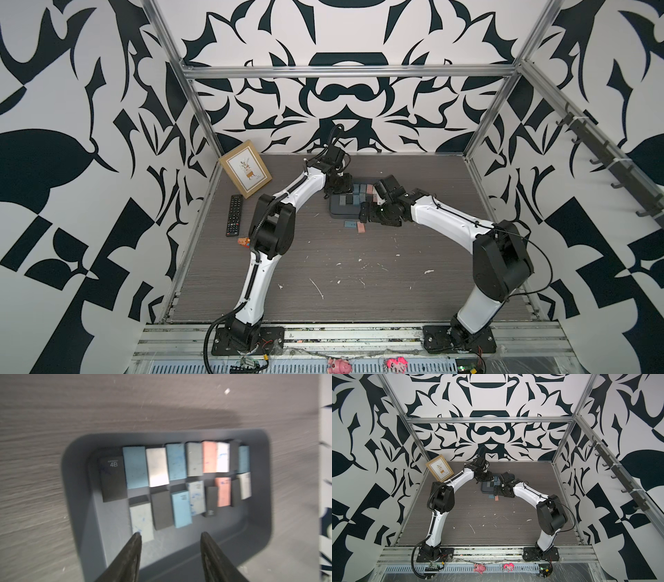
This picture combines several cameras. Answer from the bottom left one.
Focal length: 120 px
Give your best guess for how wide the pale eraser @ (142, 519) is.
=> I'd put it at 1.0 inches.
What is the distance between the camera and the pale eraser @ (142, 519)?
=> 5.7 inches, roughly.
